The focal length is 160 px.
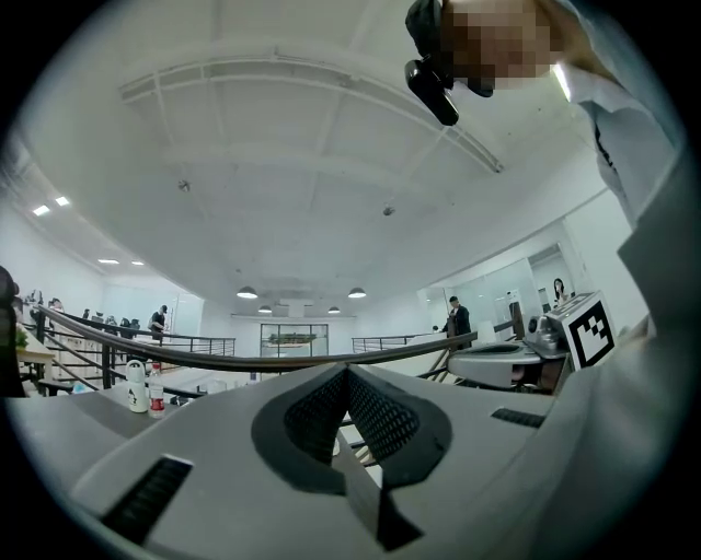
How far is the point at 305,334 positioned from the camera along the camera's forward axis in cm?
645.8

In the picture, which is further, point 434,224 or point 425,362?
point 434,224

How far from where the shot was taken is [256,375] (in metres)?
5.954

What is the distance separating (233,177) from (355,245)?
10.689ft

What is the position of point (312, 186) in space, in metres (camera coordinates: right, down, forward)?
(-0.679, -1.657, 2.667)

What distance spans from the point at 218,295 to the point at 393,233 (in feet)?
19.121

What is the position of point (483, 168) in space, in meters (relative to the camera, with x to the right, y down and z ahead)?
(2.416, -2.031, 2.204)

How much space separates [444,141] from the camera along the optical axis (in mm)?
1859

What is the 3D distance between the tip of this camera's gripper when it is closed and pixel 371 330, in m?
6.743

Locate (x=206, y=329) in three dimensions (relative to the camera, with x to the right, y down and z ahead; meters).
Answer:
(-4.573, 1.586, 4.146)

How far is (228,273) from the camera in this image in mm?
4957

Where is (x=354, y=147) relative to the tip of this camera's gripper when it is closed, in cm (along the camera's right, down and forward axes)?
(3.9, -201.4, 194.7)

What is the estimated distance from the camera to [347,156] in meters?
2.212

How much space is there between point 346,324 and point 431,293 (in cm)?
376.6

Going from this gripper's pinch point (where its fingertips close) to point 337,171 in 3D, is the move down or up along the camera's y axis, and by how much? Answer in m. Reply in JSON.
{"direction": "up", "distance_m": 1.842}

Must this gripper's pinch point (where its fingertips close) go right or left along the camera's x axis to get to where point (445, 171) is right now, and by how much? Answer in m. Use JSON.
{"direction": "right", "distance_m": 1.649}

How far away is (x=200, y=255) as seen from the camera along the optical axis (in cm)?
330.9

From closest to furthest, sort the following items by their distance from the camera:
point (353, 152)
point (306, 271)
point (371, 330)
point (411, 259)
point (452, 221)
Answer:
point (353, 152) → point (452, 221) → point (411, 259) → point (306, 271) → point (371, 330)

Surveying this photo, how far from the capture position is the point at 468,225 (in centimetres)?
284.7

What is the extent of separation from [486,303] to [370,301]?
4.179 m

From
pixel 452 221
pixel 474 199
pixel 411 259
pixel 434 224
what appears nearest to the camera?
pixel 474 199

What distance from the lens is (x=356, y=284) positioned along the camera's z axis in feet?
22.363

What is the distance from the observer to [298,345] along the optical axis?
6.255 m

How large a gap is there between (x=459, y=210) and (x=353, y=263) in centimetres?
336.2

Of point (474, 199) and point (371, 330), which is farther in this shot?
point (371, 330)

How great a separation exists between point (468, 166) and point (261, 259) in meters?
5.601
